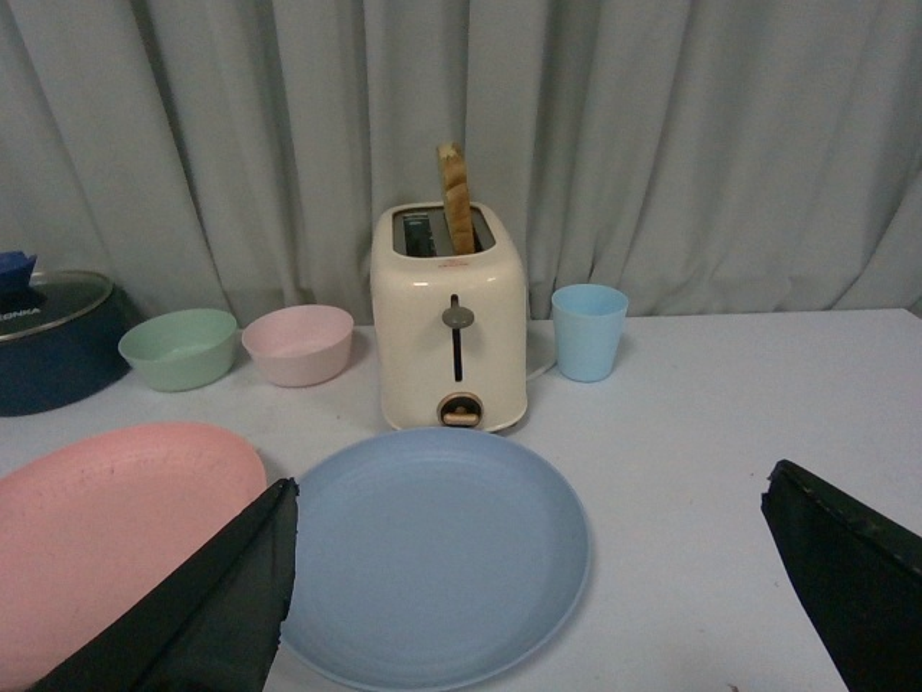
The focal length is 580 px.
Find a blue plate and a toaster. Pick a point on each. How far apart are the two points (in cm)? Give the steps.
Blue plate: pixel (442, 555), depth ≈ 40.8 cm
Toaster: pixel (450, 310), depth ≈ 44.0 cm
Gap in the image plane ≈ 17.7 cm
Depth gap = 44.0 - 40.8 = 3.2 cm
Total distance = √(gap in the image plane² + depth gap²) = √(17.7² + 3.2²) = 18.0 cm
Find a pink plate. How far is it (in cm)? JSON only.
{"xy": [104, 515], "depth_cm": 44.6}
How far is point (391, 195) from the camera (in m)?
0.61
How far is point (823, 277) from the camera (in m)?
0.69
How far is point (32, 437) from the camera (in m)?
0.55
